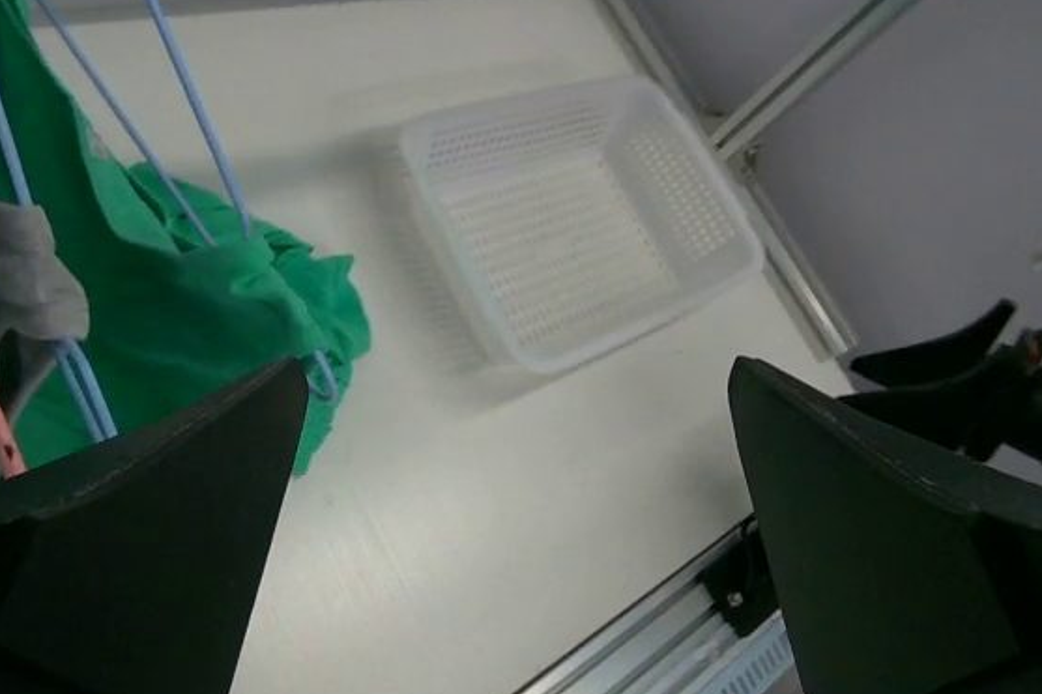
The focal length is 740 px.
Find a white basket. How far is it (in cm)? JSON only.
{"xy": [586, 216], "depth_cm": 83.8}
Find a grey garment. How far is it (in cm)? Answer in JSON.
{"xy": [21, 290], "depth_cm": 26.9}
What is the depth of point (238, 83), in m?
0.730
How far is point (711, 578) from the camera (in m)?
0.700
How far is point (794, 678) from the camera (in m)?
0.702
